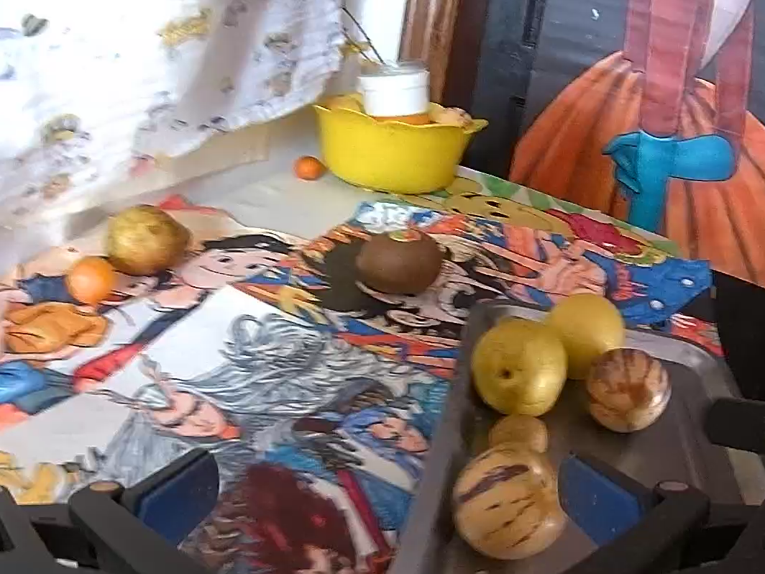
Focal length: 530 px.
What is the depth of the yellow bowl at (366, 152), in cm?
64.7
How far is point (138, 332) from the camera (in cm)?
31.4
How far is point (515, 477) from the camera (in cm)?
19.8
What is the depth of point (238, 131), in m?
0.549
